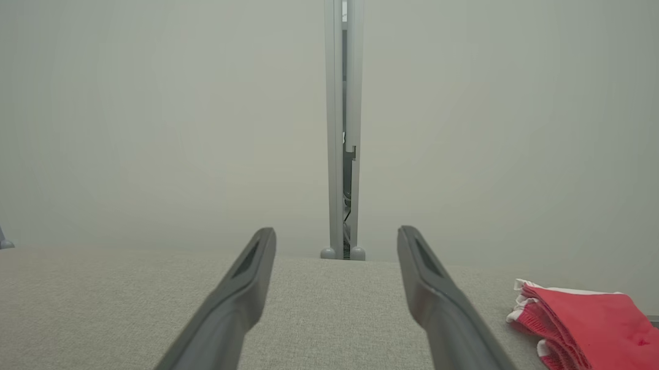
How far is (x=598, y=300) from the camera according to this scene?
1.012 ft

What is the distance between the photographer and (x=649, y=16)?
1.786 feet

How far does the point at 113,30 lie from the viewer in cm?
68.0

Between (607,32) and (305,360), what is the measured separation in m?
0.788

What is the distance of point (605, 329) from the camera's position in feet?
0.830

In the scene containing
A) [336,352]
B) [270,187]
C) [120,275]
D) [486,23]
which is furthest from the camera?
[270,187]

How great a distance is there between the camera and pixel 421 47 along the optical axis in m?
0.634

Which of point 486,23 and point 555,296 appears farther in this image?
point 486,23

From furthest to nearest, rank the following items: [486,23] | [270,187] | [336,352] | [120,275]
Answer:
[270,187]
[486,23]
[120,275]
[336,352]

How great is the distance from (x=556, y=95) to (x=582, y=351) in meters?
0.565

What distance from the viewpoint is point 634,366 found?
221 mm

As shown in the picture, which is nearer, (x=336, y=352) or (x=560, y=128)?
(x=336, y=352)

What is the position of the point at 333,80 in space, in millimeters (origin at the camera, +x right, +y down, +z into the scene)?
(9, -232, 671)

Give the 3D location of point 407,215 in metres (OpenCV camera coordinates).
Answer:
(0.190, 0.076, 0.737)

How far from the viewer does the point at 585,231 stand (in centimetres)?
67.1

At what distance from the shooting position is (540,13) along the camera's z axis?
578mm

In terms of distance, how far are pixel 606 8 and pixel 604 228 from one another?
463 mm

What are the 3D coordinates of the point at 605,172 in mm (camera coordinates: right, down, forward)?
(595, -27, 631)

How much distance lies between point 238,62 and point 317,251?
0.488 m

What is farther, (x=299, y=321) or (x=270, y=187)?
(x=270, y=187)

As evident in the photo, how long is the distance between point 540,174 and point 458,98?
24.9 cm

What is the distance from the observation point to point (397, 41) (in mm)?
639

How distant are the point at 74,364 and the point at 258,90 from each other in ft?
1.869
